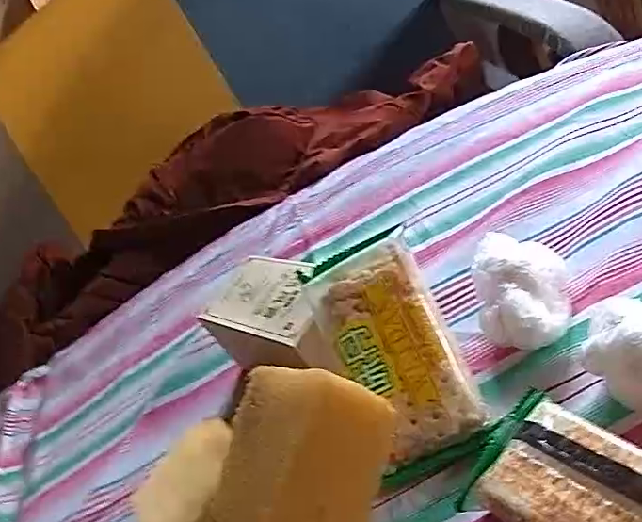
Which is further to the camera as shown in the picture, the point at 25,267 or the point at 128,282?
the point at 25,267

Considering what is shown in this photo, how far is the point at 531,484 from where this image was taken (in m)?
0.185

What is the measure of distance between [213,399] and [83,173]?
0.782 meters

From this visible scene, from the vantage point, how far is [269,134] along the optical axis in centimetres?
61.5

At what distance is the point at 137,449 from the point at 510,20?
0.646m

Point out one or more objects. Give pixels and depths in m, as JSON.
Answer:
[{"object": "paler cake block", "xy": [180, 490], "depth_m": 0.263}, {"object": "small carton", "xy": [255, 316], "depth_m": 0.307}, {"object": "cracker pack", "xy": [608, 509], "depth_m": 0.161}]

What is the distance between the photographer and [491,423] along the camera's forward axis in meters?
0.234

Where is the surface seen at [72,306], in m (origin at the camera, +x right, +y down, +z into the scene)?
(-0.286, 0.037, 0.623)

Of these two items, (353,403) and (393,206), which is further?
(393,206)

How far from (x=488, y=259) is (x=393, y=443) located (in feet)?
0.330

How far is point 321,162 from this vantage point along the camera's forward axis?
1.761ft

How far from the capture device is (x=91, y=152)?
0.982 metres

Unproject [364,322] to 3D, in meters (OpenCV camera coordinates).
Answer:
(0.019, 0.027, 0.254)

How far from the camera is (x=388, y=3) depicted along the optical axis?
924 mm

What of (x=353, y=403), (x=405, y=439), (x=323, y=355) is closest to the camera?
(x=353, y=403)

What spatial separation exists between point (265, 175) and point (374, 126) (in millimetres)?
120

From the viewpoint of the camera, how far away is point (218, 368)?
0.374 metres

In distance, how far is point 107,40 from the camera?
924mm
